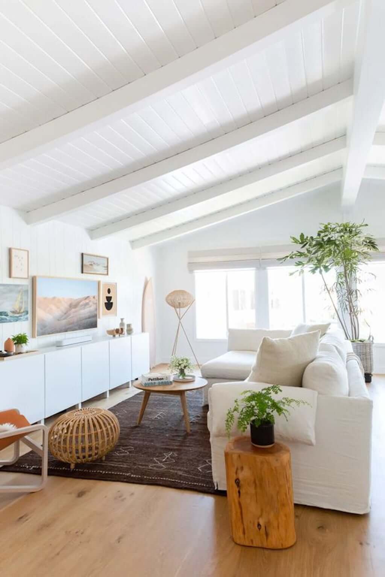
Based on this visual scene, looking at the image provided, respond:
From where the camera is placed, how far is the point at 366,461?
2107mm

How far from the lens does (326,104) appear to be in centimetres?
330

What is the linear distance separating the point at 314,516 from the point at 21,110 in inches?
119

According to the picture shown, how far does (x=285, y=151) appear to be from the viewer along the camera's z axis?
172 inches

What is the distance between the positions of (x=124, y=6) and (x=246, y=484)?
97.4 inches

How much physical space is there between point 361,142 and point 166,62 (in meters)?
2.22

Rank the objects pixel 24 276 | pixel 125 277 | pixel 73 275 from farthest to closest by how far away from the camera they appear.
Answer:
pixel 125 277
pixel 73 275
pixel 24 276

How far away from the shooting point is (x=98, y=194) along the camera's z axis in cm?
391

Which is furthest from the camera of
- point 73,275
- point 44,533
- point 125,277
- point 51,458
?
point 125,277

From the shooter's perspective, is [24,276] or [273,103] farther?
[24,276]

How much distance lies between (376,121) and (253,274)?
12.4ft

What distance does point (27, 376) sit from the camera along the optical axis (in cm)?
357

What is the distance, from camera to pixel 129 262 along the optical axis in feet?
20.8

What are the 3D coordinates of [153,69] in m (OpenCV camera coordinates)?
(-0.24, -1.36, 2.41)

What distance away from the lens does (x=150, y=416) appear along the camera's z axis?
4047 millimetres

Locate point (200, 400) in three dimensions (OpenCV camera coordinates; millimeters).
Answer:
(94, 1372, 4734)

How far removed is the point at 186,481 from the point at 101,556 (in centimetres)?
83

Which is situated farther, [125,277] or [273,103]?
[125,277]

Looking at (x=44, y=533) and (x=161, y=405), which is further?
(x=161, y=405)

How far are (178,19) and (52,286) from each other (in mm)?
3140

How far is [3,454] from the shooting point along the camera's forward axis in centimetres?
315

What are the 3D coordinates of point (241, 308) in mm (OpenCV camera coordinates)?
(879, 367, 6934)

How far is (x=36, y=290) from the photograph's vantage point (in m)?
4.19
